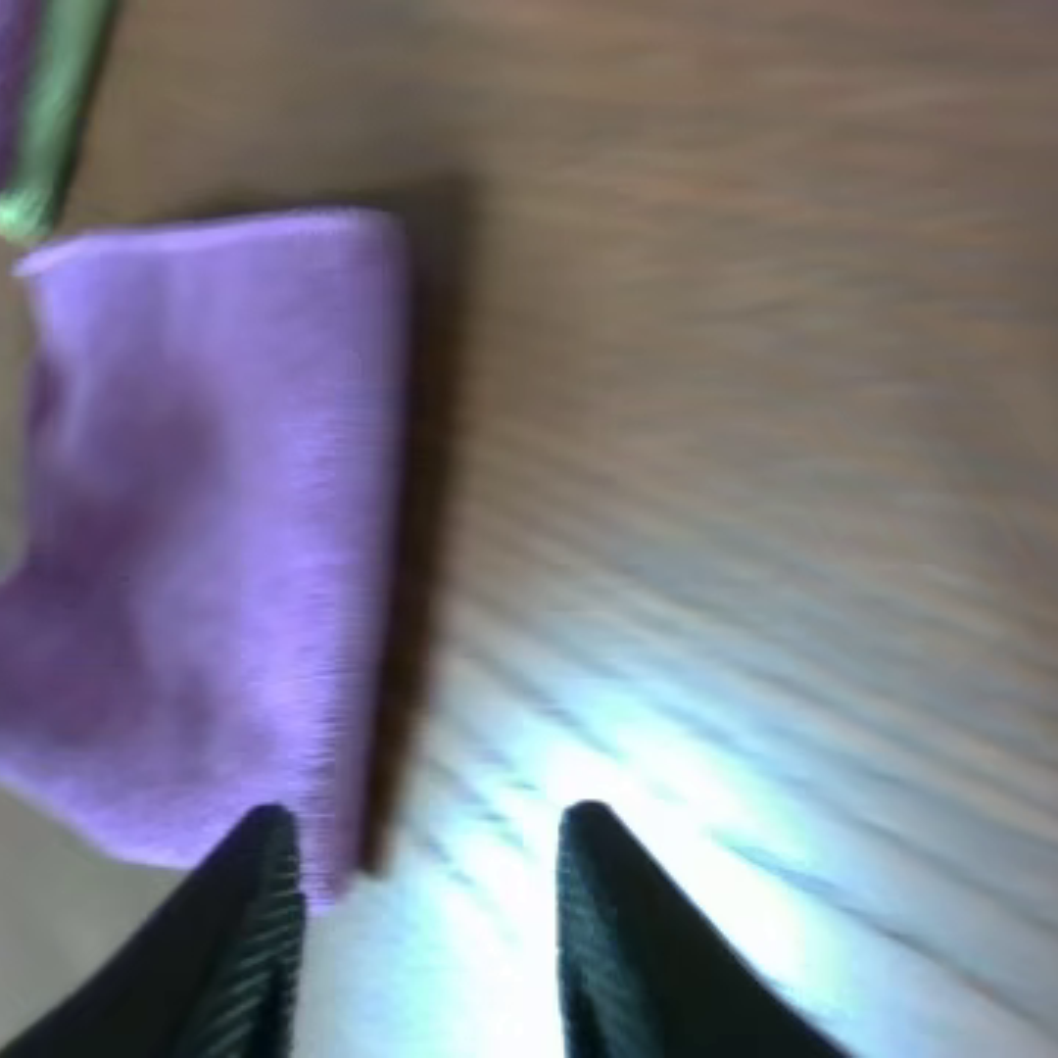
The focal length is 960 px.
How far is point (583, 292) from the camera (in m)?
0.20
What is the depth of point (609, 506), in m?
0.19
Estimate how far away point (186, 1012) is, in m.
0.06
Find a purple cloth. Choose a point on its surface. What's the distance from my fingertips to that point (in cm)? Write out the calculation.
Where the fingertips would meet: pixel (418, 875), depth ≈ 9.5 cm
Purple cloth: pixel (151, 677), depth ≈ 24.2 cm
Ahead = object depth - fingertip depth = 24.2 - 9.5 = 14.7 cm
Right of the fingertips ≈ -6.8 cm
Down from the fingertips ≈ 0.4 cm
Distance = √(ahead² + right² + down²) = √(14.7² + (-6.8)² + 0.4²) = 16.2 cm
